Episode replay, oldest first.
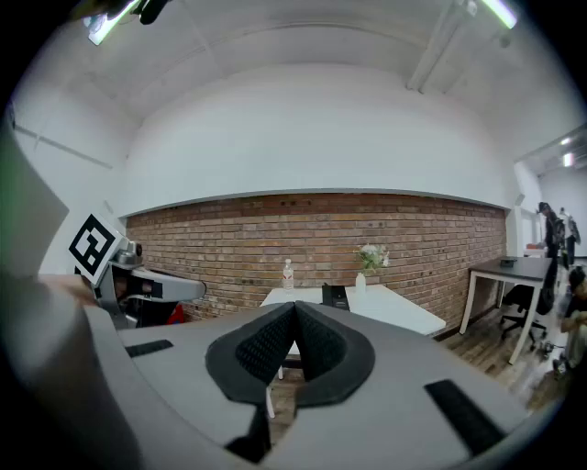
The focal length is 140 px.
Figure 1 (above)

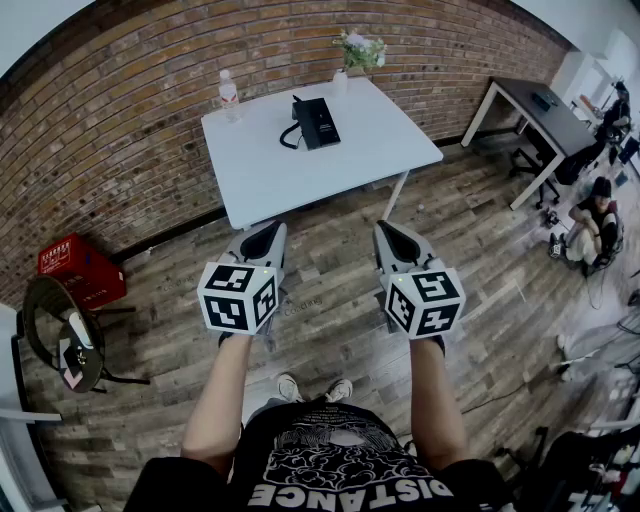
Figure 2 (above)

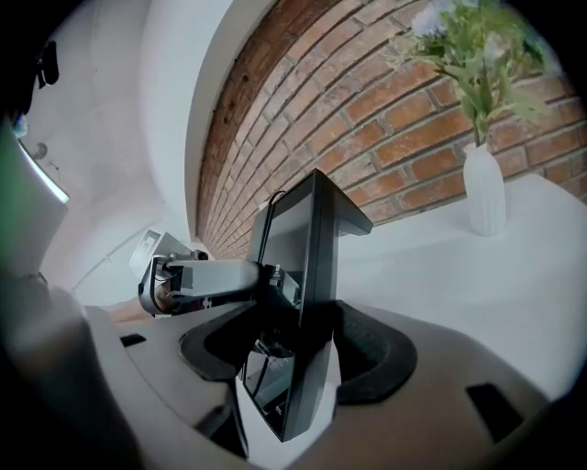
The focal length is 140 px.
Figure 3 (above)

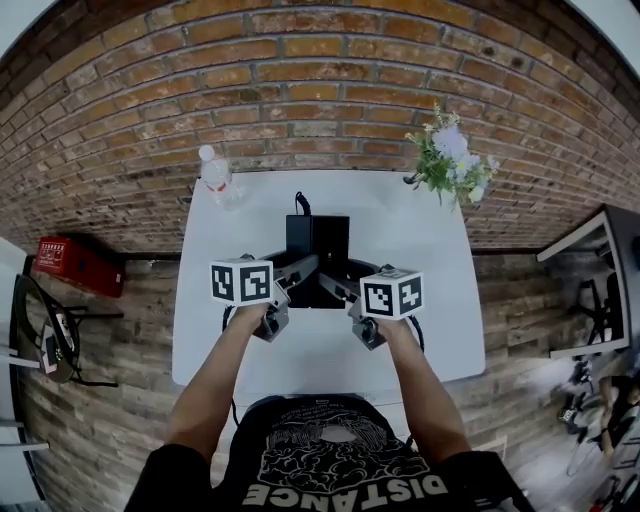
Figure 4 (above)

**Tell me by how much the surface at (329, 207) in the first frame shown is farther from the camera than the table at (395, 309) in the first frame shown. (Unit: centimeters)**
45.6 centimeters

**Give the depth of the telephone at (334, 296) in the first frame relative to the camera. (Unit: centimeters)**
62.2 centimeters

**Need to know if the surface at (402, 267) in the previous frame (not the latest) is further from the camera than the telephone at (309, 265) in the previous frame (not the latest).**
Yes

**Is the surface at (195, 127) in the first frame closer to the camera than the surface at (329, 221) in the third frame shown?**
No

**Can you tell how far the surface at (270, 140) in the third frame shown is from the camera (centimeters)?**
40.2 centimeters

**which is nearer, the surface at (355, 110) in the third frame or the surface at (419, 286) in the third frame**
The surface at (419, 286) in the third frame

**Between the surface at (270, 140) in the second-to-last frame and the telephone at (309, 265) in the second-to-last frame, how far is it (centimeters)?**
45.8 centimeters

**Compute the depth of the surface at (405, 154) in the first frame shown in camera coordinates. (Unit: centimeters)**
81.6 centimeters

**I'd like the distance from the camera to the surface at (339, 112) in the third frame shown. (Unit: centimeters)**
25.3 centimeters

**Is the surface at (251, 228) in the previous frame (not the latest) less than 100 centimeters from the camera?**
Yes

